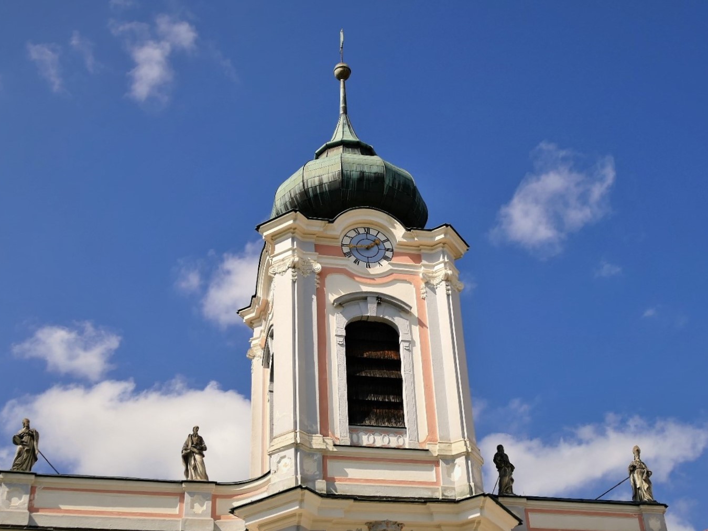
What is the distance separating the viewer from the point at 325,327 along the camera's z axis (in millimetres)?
22574

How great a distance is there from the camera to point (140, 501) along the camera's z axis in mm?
21146

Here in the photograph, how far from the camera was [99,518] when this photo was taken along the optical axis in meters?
20.9

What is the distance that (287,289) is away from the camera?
22.7m

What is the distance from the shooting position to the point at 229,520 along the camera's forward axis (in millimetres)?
21179

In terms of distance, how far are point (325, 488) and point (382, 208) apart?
22.1 feet

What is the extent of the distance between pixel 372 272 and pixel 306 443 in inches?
164

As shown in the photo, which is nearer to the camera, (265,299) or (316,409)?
(316,409)

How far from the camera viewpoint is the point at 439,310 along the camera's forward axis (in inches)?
913

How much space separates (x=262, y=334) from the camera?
2568cm

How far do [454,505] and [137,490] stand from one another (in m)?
5.60

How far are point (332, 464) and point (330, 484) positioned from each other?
42 centimetres

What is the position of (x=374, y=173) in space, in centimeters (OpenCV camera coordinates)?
(42, -192, 2496)

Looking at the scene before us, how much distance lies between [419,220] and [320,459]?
6.58 metres

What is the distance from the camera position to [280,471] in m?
20.5

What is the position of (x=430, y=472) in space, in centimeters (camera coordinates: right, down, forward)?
(134, 363, 2106)

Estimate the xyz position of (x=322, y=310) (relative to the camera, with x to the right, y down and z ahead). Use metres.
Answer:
(-0.61, 0.84, 22.76)

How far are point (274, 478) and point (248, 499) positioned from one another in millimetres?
1108

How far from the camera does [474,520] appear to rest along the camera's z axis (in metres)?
20.2

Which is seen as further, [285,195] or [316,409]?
[285,195]
